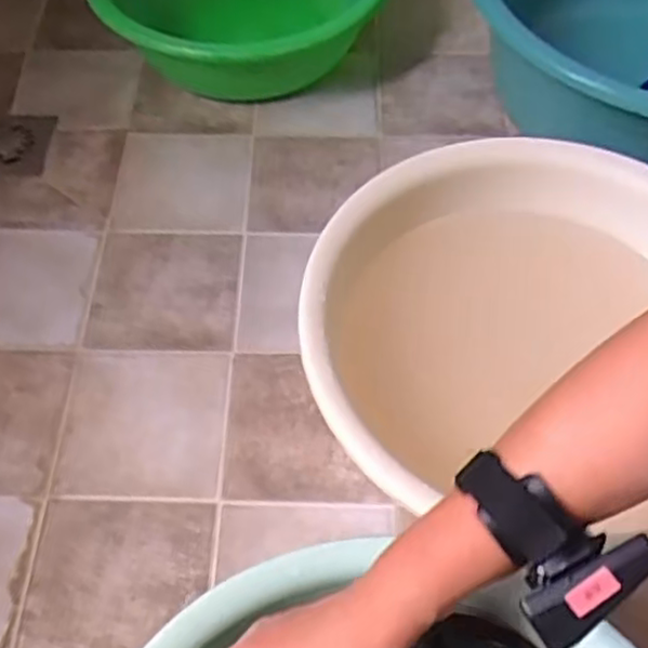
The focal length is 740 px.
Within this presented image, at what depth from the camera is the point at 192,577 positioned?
0.59 metres

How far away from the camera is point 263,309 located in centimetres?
72.9

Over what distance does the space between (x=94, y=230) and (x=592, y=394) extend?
0.59 meters

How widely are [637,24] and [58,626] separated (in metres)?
0.94

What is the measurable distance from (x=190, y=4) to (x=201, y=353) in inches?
21.62

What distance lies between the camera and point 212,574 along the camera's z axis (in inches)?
23.23

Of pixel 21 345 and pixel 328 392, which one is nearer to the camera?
pixel 328 392

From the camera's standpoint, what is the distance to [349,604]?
14.26 inches

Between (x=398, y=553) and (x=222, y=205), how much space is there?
0.55 m

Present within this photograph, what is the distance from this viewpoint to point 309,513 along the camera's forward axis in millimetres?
622

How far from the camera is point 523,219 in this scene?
2.367 ft

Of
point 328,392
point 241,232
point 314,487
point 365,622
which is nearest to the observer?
point 365,622

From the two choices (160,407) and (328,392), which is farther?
(160,407)

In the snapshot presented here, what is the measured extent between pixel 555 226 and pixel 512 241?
0.04m

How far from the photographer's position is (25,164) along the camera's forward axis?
2.788 ft

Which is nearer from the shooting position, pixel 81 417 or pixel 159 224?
pixel 81 417

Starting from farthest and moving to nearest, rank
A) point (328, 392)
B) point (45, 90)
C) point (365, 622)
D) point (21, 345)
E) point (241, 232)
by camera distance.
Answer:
point (45, 90) > point (241, 232) > point (21, 345) > point (328, 392) > point (365, 622)

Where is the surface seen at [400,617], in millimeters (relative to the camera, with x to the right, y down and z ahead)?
(37, 141, 351)

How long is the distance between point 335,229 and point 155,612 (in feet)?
1.13

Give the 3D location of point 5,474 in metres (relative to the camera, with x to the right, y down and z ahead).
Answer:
(-0.281, 0.133, 0.638)

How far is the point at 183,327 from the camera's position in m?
0.72

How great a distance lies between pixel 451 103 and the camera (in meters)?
0.90

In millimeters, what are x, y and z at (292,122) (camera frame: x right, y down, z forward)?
(-37, -238, 876)
